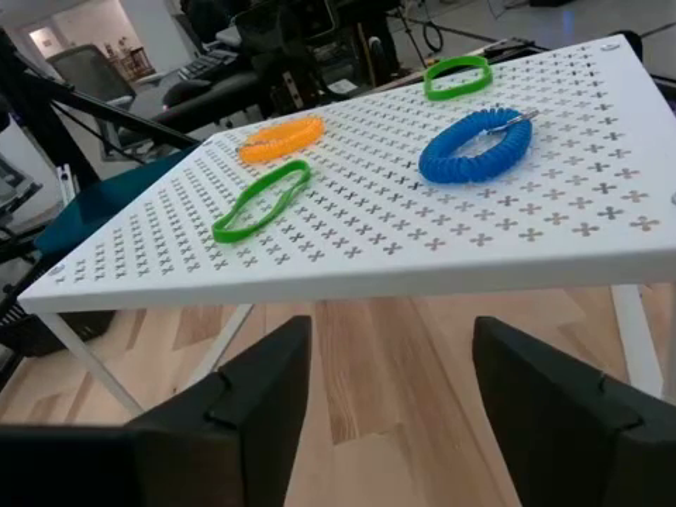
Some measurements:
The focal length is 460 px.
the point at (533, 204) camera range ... 165 millimetres
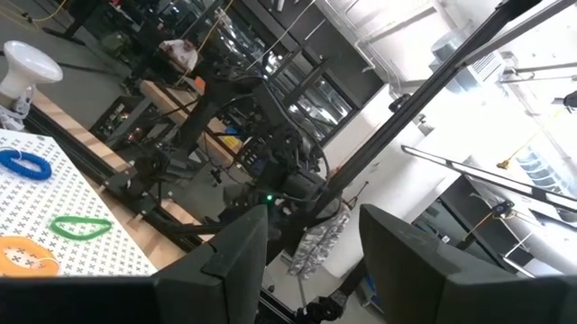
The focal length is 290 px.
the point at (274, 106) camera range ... 644 millimetres
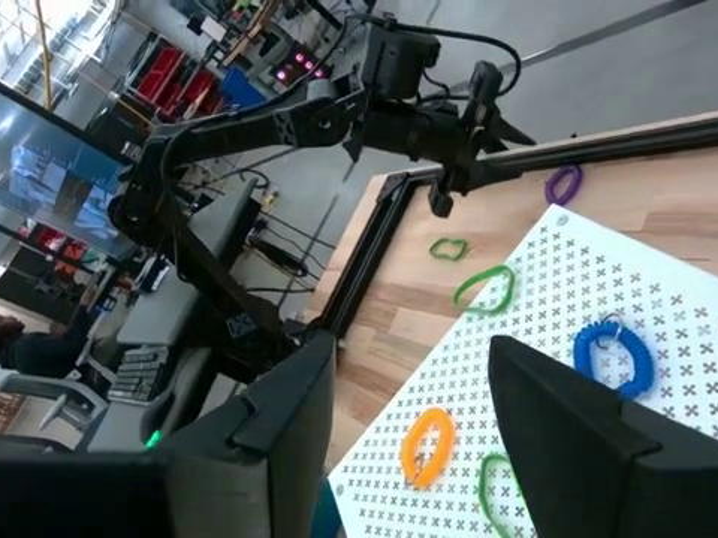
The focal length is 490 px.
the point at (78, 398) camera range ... 3582 millimetres
